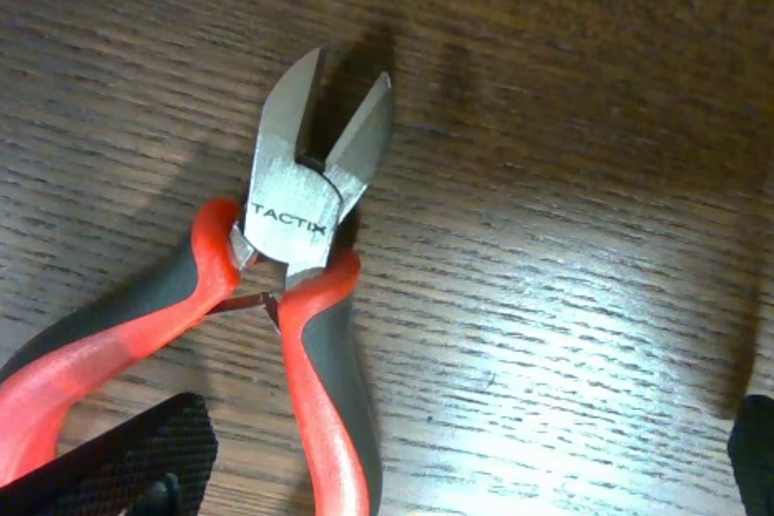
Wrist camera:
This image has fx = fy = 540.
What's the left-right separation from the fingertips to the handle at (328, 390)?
Left by 22 mm.
